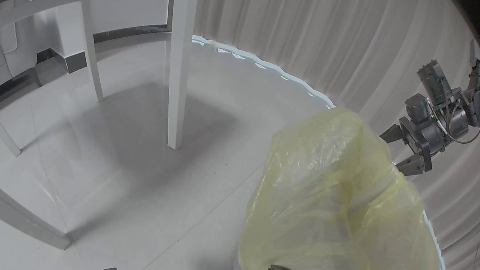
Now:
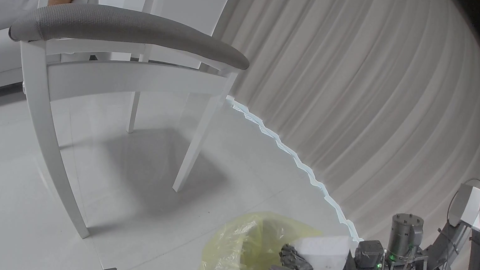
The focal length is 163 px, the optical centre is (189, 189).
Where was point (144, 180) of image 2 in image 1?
[128, 147]
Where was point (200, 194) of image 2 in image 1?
[208, 145]
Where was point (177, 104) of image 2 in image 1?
[153, 59]
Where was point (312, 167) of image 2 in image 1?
[326, 93]
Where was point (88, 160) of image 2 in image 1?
[56, 149]
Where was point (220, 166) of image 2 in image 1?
[224, 107]
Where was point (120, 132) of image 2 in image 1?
[90, 105]
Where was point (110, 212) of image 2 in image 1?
[91, 202]
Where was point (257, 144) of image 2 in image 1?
[259, 78]
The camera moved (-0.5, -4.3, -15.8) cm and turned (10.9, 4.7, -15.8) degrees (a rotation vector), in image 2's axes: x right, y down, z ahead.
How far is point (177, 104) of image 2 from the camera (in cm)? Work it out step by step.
In image 1: (153, 59)
Lens distortion: too large to triangulate
Depth ~ 106.6 cm
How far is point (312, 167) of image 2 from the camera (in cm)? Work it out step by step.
In image 1: (326, 93)
Lens distortion: too large to triangulate
Depth ~ 119.3 cm
